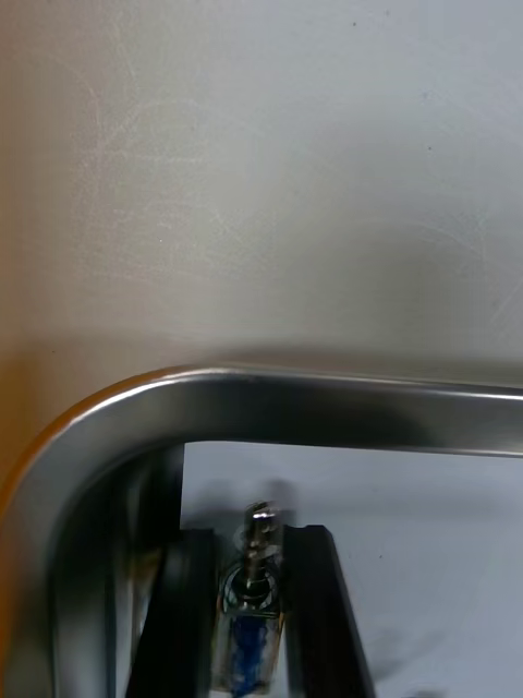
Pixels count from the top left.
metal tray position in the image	(271, 409)
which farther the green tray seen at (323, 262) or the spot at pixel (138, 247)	not in this picture
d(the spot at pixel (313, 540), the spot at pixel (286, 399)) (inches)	1.9
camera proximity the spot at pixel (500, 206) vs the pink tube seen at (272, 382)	not in view
